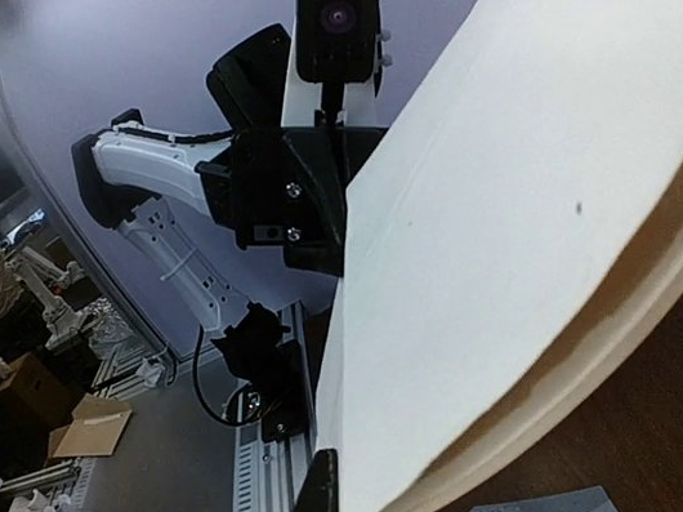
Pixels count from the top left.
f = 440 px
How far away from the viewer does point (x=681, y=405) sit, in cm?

Estimated at 32.3 centimetres.

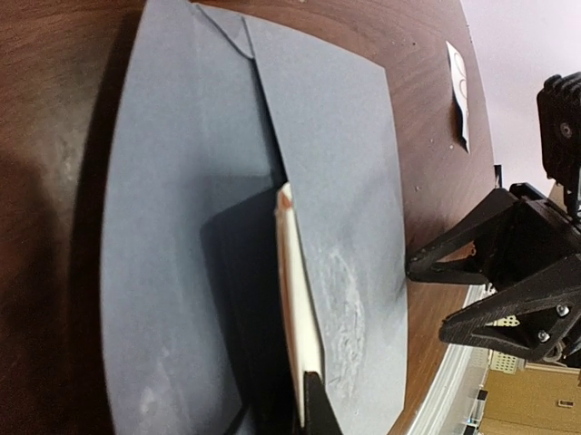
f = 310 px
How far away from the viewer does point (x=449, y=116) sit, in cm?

Estimated at 24.0 centimetres.

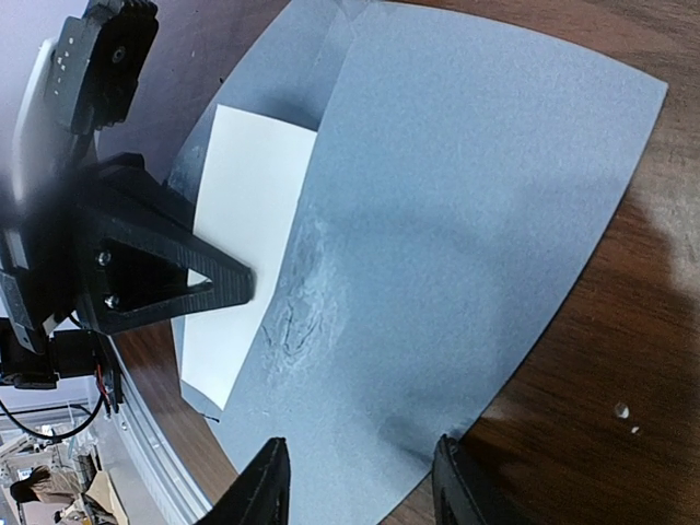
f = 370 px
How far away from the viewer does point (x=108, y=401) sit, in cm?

Estimated at 37.1 centimetres.

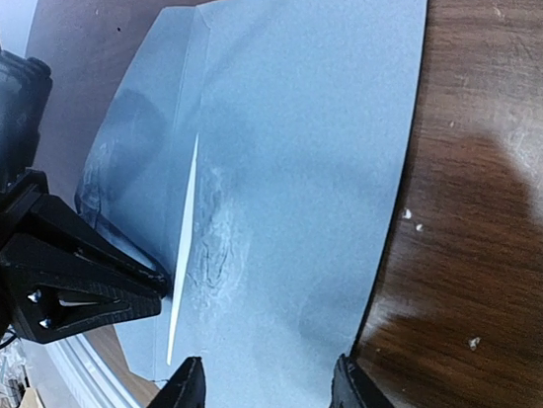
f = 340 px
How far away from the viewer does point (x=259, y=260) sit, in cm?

Estimated at 12.5 centimetres.

